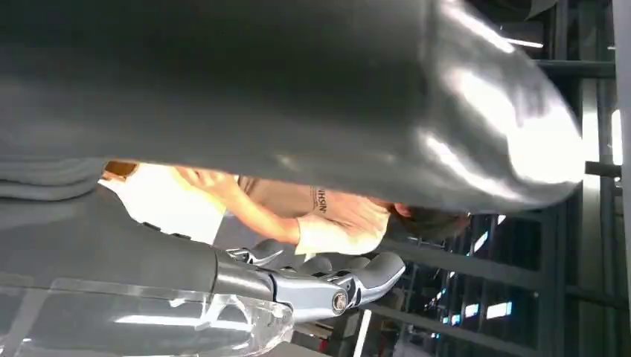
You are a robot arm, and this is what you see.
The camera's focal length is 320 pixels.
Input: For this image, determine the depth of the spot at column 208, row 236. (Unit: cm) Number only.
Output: 65.5
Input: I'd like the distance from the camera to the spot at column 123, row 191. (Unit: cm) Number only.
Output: 47.9
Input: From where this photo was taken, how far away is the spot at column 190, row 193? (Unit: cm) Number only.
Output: 59.6
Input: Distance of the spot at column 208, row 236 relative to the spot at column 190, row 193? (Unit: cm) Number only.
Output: 11.0
